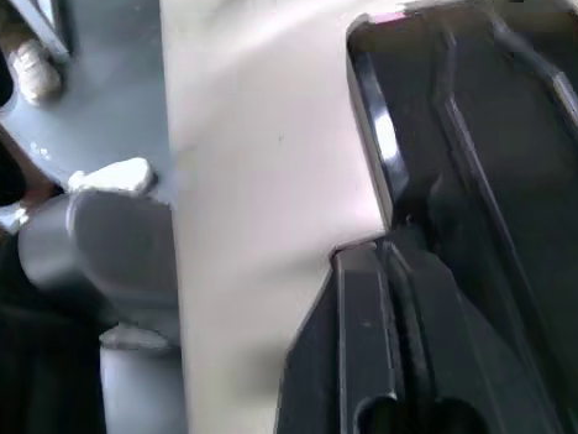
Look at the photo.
As for point (268,16) and point (545,131), the farther away is point (268,16).
Taking point (308,239) as the reference, point (106,229) is farther away by 18.0 cm.
Measured from the camera, point (468,263) is 10.5 cm away.
Between point (225,224) and point (511,120), the distance is 9.8 cm.
Point (225,224) sits 17.4 cm from the camera.
From the viewpoint of this photo, point (511,120) is 12.4 cm away.
